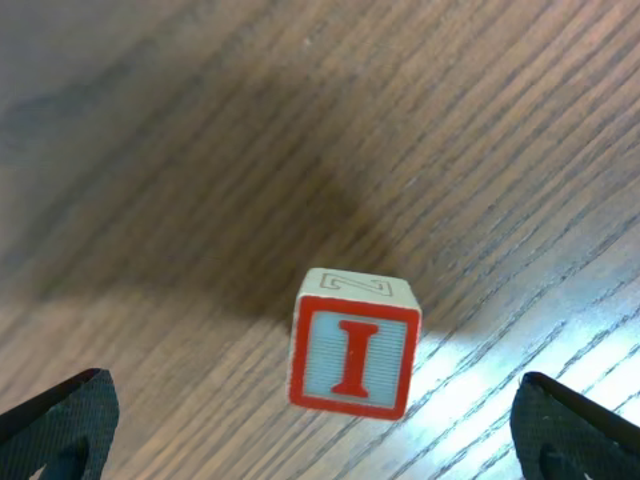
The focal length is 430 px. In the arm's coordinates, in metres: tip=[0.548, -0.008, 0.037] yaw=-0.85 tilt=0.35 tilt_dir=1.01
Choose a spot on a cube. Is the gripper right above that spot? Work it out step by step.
Cube: at (358, 314)
Where the gripper would land: (310, 374)
Gap right in the picture ≈ 0.011 m
Gap up in the picture ≈ 0.016 m
Picture right, in the arm's axes = (cos(yaw), sin(yaw)) = (cos(-0.85), sin(-0.85)) = (0.660, -0.751)
Picture up, in the arm's axes = (-sin(yaw), cos(yaw)) = (0.751, 0.660)
Move = gap right × picture right + gap up × picture up = 0.011 × (0.660, -0.751) + 0.016 × (0.751, 0.660) = (0.019, 0.002) m
New position = tip + move = (0.548, -0.008) + (0.019, 0.002) = (0.567, -0.006) m
Length of the move = √(0.019² + 0.002²) = 0.019 m
Lined up (within 0.02 m)? 0.019 < 0.02, so yes
